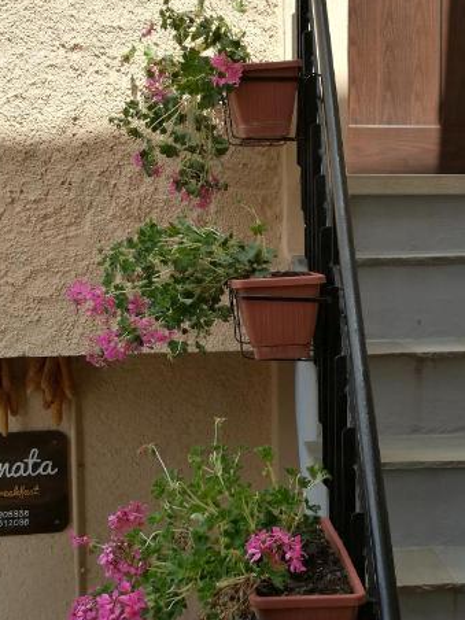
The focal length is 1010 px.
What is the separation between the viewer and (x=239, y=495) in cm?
181

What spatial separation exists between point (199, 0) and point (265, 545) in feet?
5.15

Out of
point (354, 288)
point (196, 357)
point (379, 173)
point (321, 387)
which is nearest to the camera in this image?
point (354, 288)

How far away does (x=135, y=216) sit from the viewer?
9.31 ft

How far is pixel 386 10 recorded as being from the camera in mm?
3357

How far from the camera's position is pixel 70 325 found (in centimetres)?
284

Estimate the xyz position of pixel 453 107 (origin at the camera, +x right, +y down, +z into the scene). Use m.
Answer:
(0.74, -0.68, 3.40)

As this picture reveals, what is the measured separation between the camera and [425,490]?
2.26 m

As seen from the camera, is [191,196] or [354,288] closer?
[354,288]

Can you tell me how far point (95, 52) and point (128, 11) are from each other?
14cm

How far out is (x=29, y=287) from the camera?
284 cm

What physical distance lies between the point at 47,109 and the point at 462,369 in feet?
4.33

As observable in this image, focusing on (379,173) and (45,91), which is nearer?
(45,91)

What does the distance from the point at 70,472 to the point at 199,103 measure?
2109 millimetres

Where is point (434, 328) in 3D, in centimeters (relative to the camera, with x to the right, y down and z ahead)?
(54, 5, 269)

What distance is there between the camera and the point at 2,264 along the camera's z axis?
282 cm

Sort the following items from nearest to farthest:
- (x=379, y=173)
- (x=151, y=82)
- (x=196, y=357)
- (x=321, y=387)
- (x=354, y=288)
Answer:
(x=354, y=288), (x=321, y=387), (x=151, y=82), (x=379, y=173), (x=196, y=357)

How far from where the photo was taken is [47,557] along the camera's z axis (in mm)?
4206

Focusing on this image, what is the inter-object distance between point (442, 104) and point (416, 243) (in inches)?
29.4

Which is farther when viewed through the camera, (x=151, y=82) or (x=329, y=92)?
(x=151, y=82)

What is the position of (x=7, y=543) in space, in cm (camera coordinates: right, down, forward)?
(-93, 97, 418)

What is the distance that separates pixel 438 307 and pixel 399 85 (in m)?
1.01

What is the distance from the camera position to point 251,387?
13.7ft
